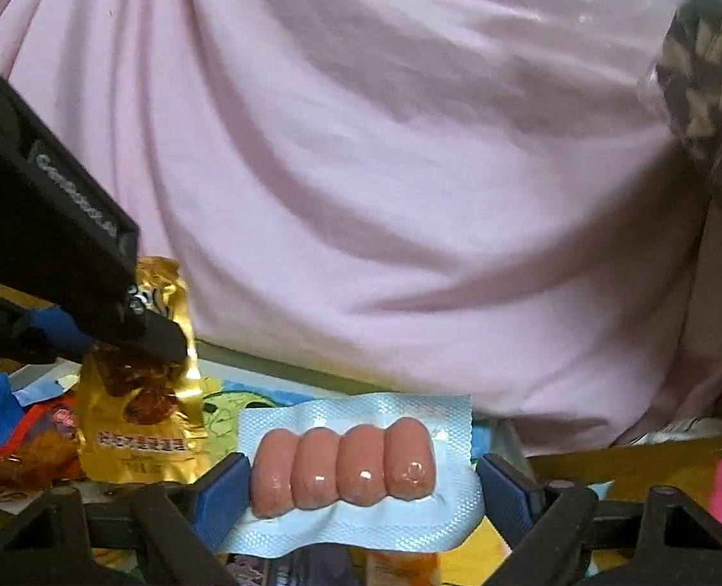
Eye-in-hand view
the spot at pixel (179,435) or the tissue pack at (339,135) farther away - not visible
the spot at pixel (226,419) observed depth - 339 millimetres
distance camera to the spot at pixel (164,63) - 430 millimetres
